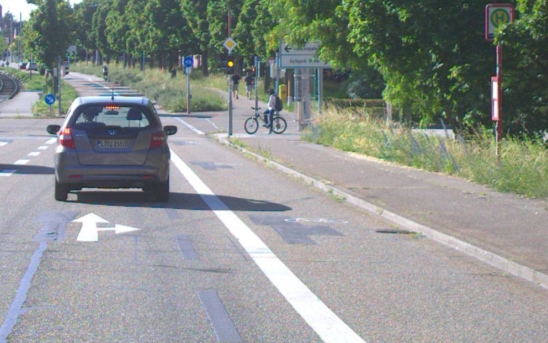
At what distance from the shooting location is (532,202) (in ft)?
86.0

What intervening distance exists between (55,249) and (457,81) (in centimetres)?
2355

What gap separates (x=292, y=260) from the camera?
17462 mm

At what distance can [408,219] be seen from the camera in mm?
23974

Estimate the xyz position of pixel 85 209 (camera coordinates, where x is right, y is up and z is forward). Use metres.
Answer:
(-2.47, -0.49, 24.72)

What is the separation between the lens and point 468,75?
134ft

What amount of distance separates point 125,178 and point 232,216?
9.20 ft

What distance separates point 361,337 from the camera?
11944 mm

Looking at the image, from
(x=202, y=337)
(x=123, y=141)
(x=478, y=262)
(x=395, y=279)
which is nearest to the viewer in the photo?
(x=202, y=337)

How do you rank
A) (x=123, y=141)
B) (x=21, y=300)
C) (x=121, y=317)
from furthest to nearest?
1. (x=123, y=141)
2. (x=21, y=300)
3. (x=121, y=317)

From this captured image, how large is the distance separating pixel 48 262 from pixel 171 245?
2570 millimetres

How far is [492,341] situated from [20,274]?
5.10 metres

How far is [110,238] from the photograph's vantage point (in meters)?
19.8

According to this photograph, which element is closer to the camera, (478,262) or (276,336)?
(276,336)

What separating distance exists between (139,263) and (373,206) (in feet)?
33.4

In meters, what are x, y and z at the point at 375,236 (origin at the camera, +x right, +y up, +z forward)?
(1.11, -0.70, 20.81)

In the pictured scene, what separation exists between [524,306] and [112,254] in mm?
4987

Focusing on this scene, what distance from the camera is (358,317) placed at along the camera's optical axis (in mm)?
13050

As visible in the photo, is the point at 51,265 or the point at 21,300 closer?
the point at 21,300

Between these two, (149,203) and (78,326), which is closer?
(78,326)

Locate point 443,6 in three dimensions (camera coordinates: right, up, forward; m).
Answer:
(3.35, 3.23, 37.50)

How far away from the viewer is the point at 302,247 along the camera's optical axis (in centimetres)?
1887

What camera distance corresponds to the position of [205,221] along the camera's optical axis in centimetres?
2269
